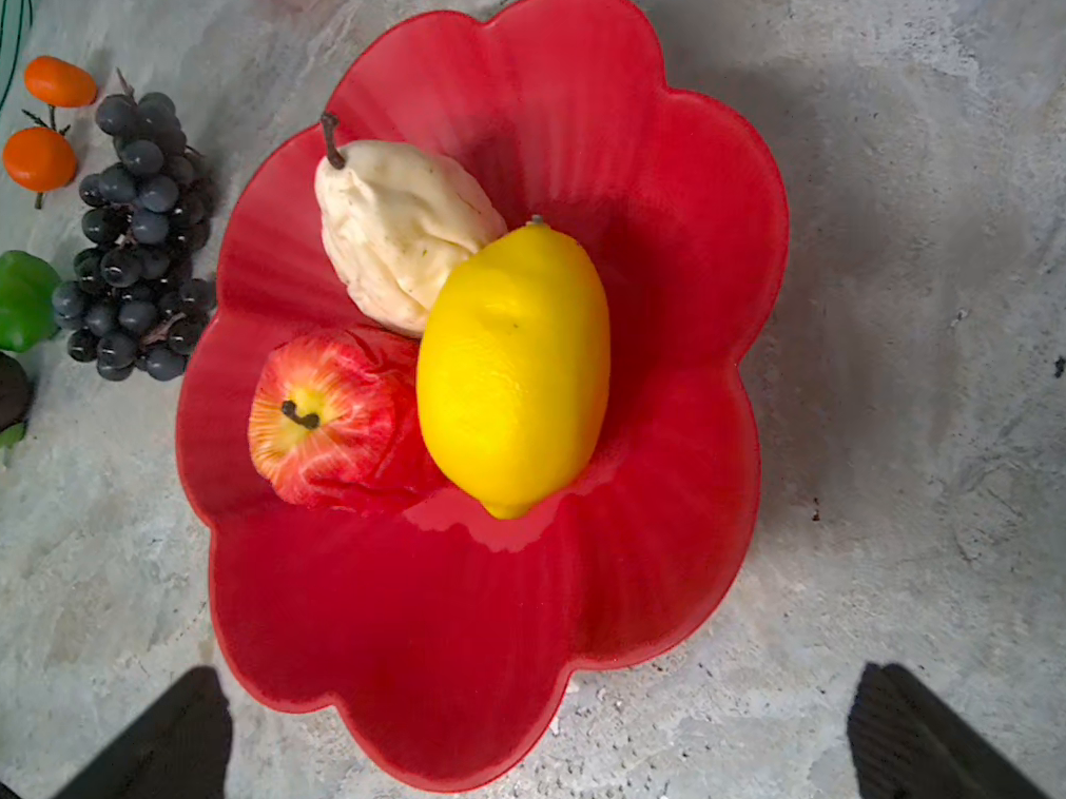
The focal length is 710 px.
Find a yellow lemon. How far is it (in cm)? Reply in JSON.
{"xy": [512, 354], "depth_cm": 22.0}
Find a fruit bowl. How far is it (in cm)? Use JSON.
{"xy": [428, 618], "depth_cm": 25.3}
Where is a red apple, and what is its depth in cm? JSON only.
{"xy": [336, 443], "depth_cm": 24.0}
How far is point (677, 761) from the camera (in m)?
0.217
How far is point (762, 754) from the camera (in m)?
0.207
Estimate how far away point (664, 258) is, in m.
0.251
